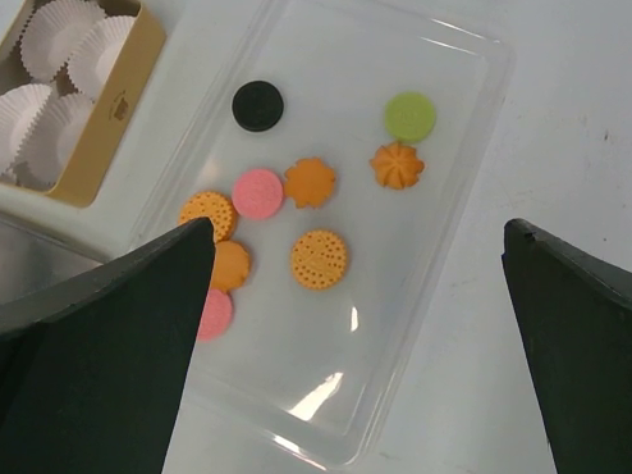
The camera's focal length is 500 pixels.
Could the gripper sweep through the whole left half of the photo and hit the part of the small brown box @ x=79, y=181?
yes
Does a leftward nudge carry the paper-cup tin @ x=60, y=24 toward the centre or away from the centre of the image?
away from the centre
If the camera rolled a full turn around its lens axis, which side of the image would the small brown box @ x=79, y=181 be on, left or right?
left
